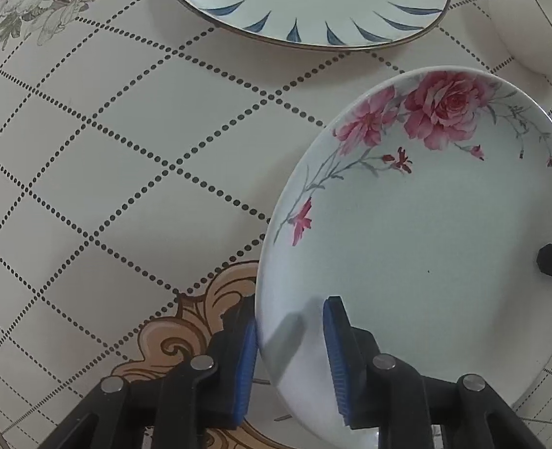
In terms of distance to the camera, between the spot at column 333, row 97 and the spot at column 399, row 99 the larger belongs to the spot at column 333, row 97.
The distance from the spot at column 333, row 97 to the spot at column 399, row 99 is 4.6 cm.
The depth of the spot at column 386, row 273 is 13.9 cm.
The spot at column 271, row 19 has a depth from the camera of 13.5 cm.
By my estimate, the spot at column 447, row 320 is 14.3 cm from the camera.
Looking through the camera, the spot at column 124, row 286 is about 14.8 cm away.
